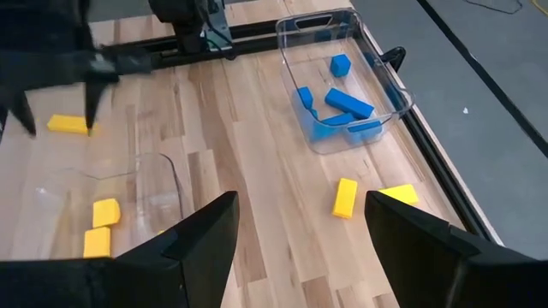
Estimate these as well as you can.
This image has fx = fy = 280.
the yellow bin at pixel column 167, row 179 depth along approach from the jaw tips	323 mm
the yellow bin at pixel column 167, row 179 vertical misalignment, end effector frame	145 mm down
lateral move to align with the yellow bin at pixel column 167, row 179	199 mm to the left
